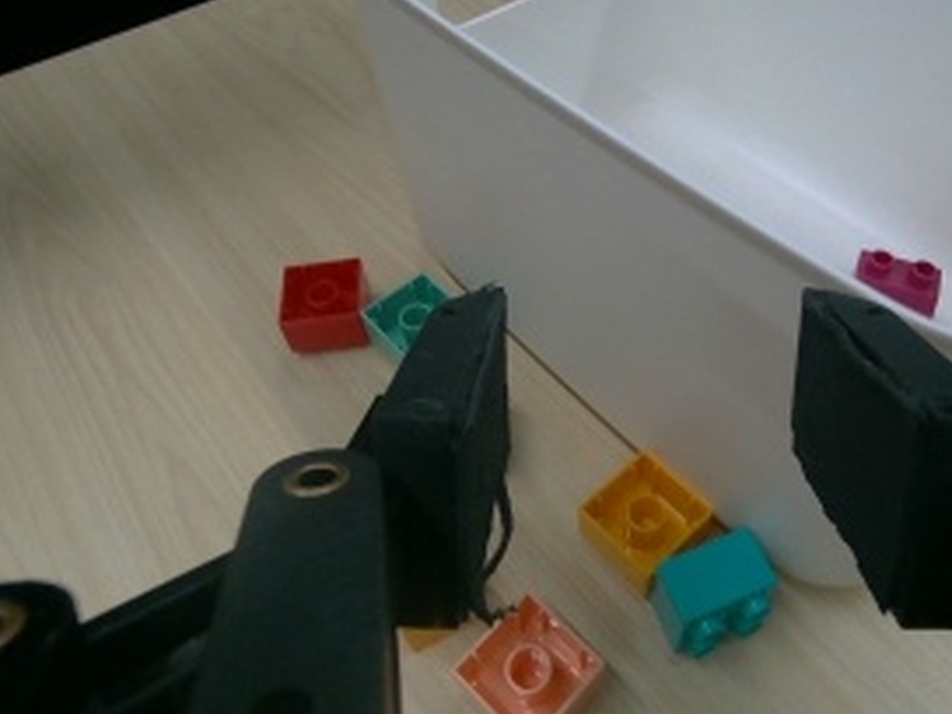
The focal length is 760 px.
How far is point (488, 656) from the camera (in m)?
0.219
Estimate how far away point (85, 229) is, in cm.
36.1
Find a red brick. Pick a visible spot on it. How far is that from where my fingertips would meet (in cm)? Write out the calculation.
Where the fingertips would meet: at (646, 340), depth ≈ 11.2 cm
Red brick: at (323, 302), depth ≈ 30.6 cm
Forward = object depth − fingertip depth = 30.6 − 11.2 = 19.4 cm
Right of the fingertips ≈ -11.5 cm
Down from the fingertips ≈ -0.4 cm
Total distance = √(forward² + right² + down²) = √(19.4² + (-11.5)² + (-0.4)²) = 22.6 cm
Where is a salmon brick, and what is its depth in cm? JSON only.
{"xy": [533, 663], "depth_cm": 21.9}
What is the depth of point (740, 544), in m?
0.229
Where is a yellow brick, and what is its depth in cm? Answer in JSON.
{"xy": [645, 516], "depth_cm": 25.3}
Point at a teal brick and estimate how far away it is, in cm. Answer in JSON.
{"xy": [715, 589], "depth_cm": 22.0}
